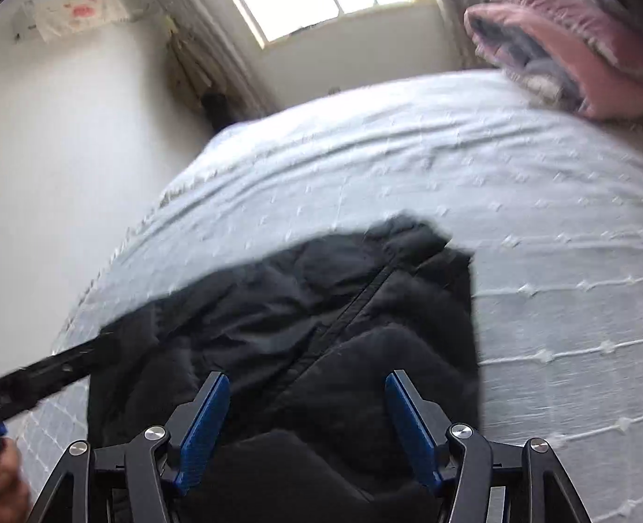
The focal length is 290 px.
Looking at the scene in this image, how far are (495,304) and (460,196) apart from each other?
183mm

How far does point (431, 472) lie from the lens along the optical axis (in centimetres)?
6.0

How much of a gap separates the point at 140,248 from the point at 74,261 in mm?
878

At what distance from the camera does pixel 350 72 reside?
6.414 feet

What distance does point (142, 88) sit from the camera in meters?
1.529

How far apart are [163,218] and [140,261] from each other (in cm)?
20.4

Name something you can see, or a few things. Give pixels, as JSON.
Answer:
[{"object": "window", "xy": [331, 0]}, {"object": "white wall", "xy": [51, 159]}, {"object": "jacket", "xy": [307, 318]}]

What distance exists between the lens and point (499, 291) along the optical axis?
0.784 feet

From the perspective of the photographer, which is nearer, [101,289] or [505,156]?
[505,156]

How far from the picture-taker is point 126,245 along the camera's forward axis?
80.7 cm

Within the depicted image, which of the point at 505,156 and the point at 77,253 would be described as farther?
the point at 77,253

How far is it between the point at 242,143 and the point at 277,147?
13.17 inches

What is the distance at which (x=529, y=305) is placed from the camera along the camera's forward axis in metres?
0.216

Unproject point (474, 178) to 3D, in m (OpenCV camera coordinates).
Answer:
(0.225, -0.129, 0.375)

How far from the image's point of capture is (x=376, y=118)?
72.2 cm

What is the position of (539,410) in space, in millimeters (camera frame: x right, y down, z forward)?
(168, 104, 150)

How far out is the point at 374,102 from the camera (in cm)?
87.5

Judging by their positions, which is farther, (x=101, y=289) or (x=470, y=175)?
(x=101, y=289)
